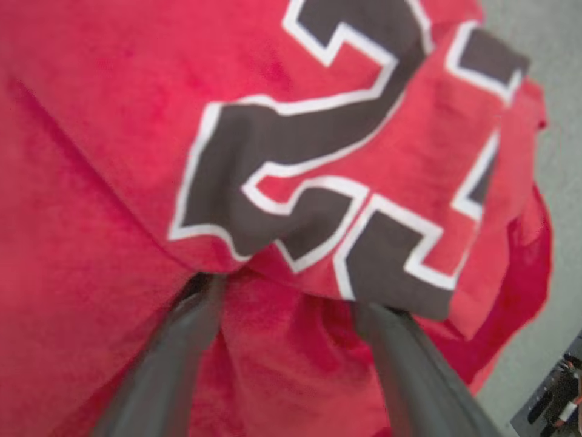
How far is the surface at [555, 323] to the surface at [577, 95]?
=> 13.0 cm
Find out if the surface at [564, 205] is farther than 8 cm from the camera
(Y/N)
=> Y
In this picture, how far from the camera is the surface at [560, 28]?
=> 14.7 cm
Find the depth of the surface at [555, 323].
=> 17.2 cm
the depth at the surface at [504, 31]?
=> 13.5 cm
Quick one: depth of the surface at [573, 284]?
=> 16.8 cm
How far from the surface at [559, 105] is the surface at [564, 205]?
=> 5.2 cm
